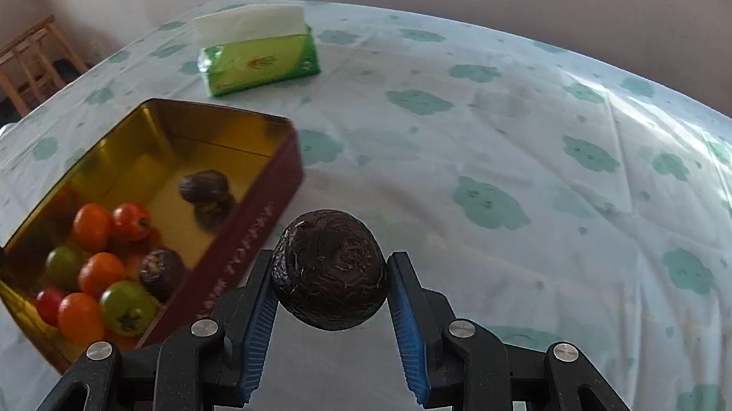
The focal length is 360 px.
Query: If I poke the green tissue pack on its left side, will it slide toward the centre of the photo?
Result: yes
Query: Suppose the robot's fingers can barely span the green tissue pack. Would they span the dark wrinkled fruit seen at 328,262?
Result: yes
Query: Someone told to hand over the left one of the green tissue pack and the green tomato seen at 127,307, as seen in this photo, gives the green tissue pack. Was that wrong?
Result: yes
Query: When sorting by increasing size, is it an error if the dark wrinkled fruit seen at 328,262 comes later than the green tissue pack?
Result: yes
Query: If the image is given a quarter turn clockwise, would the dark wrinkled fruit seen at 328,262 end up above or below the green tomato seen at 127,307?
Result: below
